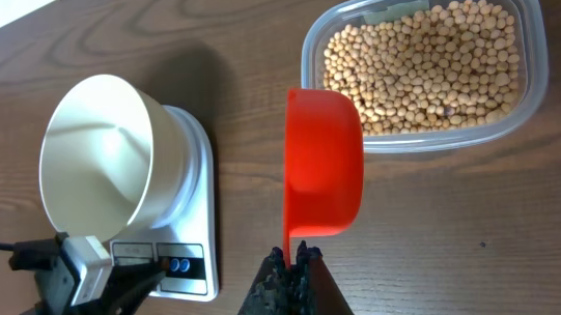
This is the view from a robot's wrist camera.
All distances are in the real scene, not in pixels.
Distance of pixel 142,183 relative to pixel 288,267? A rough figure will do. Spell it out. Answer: thirty-four centimetres
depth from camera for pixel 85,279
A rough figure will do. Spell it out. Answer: twenty-six centimetres
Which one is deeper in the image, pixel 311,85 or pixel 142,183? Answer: pixel 142,183
